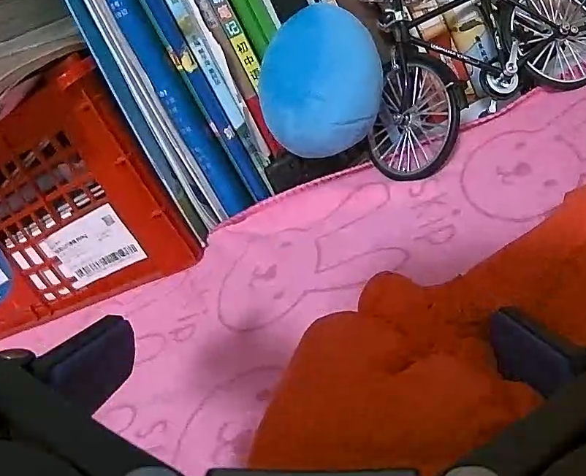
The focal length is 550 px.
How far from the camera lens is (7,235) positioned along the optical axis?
0.326 meters

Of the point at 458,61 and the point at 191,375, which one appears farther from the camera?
the point at 458,61

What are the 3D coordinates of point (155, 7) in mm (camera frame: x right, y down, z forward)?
(-73, -119, 261)

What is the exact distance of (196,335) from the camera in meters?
0.255

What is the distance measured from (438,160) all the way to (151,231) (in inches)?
6.55

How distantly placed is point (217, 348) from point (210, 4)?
0.582ft

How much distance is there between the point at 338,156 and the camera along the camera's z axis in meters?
0.299

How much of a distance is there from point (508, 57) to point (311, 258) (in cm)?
15.3

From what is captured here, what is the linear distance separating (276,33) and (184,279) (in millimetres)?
145

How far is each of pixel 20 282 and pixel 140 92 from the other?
168 millimetres

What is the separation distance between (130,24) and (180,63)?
0.036m

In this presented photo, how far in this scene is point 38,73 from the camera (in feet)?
0.832

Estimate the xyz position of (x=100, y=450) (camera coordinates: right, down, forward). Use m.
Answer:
(-0.028, 0.031, 0.071)

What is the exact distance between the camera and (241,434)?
0.618 ft

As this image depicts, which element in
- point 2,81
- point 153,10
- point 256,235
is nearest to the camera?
point 2,81

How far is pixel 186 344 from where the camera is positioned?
25.3 centimetres

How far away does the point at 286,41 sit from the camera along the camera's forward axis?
0.828 ft

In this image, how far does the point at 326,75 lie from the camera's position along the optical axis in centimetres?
24.7

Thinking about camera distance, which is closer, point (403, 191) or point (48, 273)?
point (403, 191)

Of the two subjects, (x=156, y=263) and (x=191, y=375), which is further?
(x=156, y=263)

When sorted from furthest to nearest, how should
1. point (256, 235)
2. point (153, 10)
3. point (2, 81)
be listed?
1. point (256, 235)
2. point (153, 10)
3. point (2, 81)

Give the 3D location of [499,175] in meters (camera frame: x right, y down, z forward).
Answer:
(0.095, -0.028, 0.238)

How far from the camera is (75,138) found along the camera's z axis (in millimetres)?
285
